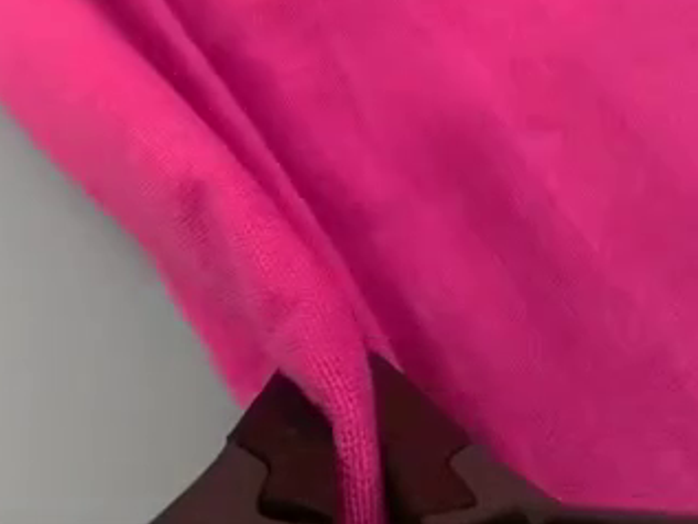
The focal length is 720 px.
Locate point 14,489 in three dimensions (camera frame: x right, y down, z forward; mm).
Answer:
(-76, 52, 154)

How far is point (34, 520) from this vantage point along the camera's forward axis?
0.496 ft

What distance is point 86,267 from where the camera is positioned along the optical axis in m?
0.171

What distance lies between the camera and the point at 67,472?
0.502 ft

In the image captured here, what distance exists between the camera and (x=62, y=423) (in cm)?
15.8

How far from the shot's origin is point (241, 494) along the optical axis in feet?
0.207

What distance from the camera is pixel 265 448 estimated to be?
7.2 centimetres

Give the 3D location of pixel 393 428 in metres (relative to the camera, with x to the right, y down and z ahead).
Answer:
(0.005, 0.018, 0.079)

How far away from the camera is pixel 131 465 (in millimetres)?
150

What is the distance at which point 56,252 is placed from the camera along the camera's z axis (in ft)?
0.574

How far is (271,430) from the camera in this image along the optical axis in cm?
7.7
